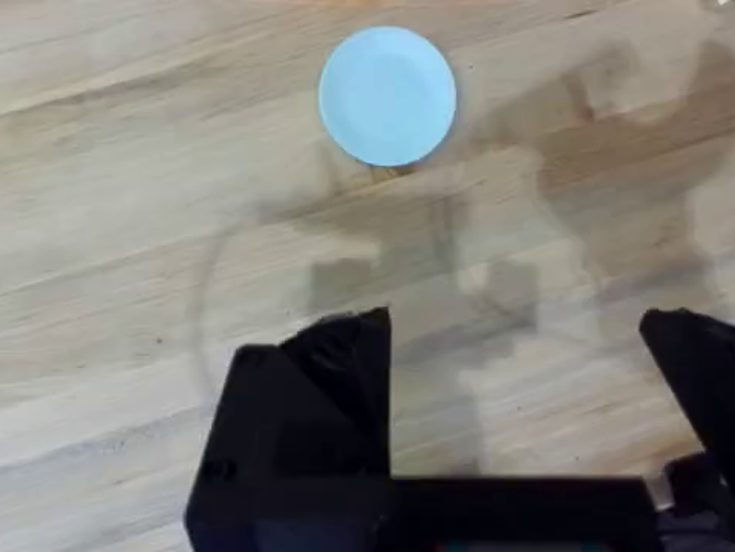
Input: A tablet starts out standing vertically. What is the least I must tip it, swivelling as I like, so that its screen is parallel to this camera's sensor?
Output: 87 degrees
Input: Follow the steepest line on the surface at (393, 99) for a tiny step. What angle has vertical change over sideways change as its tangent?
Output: 1 degree
